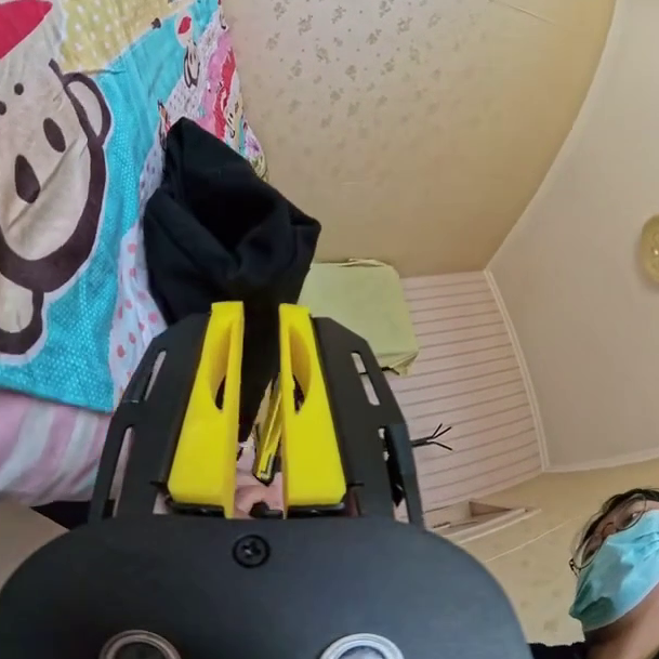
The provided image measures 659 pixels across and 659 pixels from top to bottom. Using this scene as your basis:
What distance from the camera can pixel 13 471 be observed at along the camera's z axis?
89mm

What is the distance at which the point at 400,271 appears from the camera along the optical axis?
300.5 centimetres

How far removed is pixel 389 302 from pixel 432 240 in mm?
692

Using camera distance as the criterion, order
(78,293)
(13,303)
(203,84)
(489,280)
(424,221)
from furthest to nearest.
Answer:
(489,280), (424,221), (203,84), (78,293), (13,303)

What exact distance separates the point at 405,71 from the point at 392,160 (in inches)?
24.11

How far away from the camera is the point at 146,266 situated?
240 millimetres

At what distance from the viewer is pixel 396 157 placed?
181.5 cm

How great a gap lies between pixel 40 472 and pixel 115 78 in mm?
319

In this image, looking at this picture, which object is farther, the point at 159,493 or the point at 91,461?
the point at 91,461

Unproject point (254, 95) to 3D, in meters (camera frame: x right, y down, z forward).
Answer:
(-0.333, -1.213, 1.267)

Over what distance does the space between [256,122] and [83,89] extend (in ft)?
5.32

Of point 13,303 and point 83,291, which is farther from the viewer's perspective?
point 83,291

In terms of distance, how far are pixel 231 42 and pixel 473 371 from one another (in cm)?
311.8

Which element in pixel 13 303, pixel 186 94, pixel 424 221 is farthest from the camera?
pixel 424 221

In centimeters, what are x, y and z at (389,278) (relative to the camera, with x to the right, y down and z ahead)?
(55.3, -45.7, 277.8)

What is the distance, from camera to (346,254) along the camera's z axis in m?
2.66

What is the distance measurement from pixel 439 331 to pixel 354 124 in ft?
6.78

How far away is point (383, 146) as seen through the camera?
173.0 centimetres

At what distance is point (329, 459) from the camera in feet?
0.24

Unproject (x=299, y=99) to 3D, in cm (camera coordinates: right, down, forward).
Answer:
(-10.7, -122.5, 134.8)

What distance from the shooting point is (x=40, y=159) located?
9.8 centimetres

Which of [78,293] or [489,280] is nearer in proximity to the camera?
[78,293]

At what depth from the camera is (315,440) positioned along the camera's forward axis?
2.96 inches
